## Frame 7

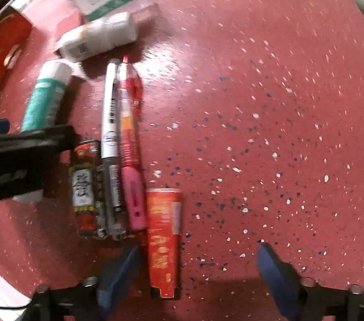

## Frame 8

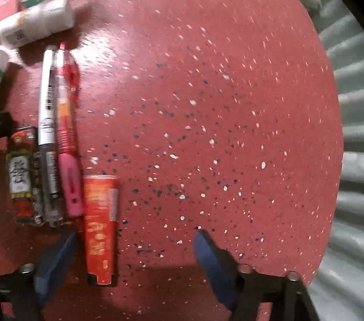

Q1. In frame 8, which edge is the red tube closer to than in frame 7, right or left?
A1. left

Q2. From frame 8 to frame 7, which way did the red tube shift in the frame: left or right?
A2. right

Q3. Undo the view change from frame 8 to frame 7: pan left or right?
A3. right

